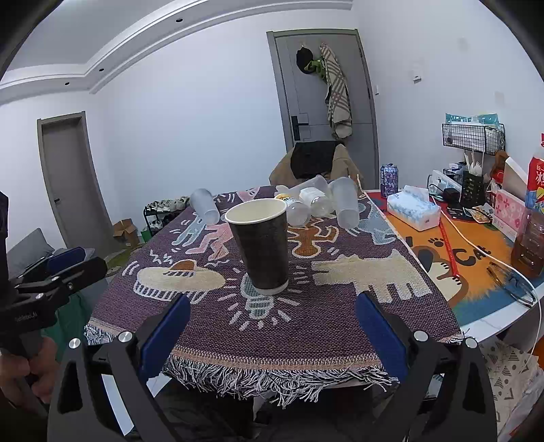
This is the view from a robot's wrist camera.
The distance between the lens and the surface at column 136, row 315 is 305 mm.
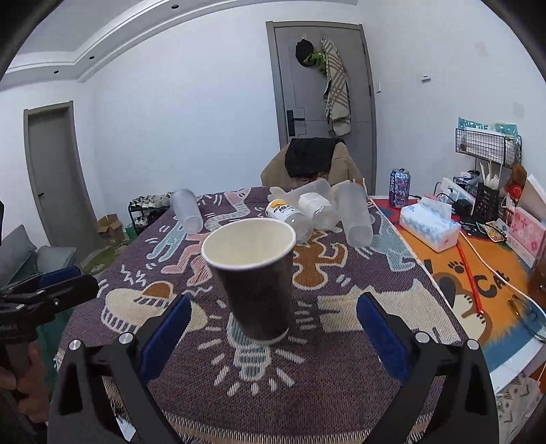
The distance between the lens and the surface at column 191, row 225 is 515 mm.
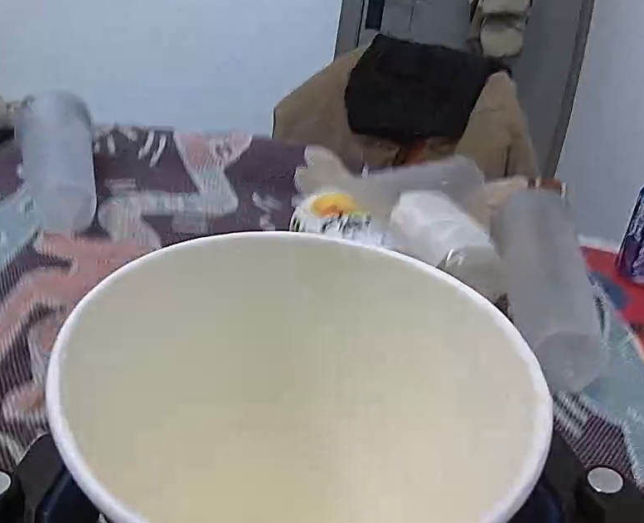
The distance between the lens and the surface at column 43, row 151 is 406 mm.
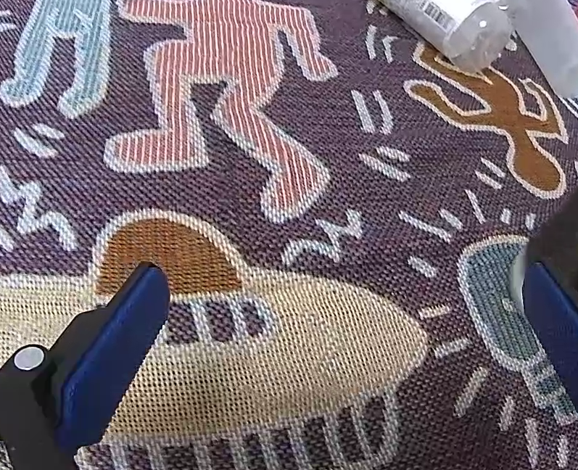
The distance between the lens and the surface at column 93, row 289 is 193 mm.
